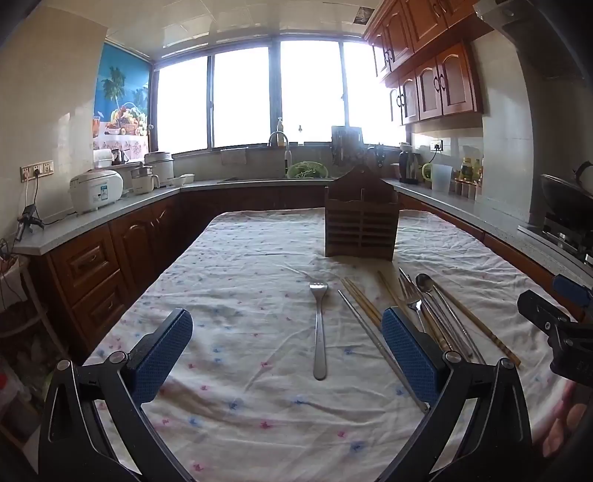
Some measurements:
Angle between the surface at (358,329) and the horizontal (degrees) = 0
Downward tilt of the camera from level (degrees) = 21
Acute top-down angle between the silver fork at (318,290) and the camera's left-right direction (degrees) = 84
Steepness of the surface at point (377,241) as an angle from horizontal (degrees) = 90
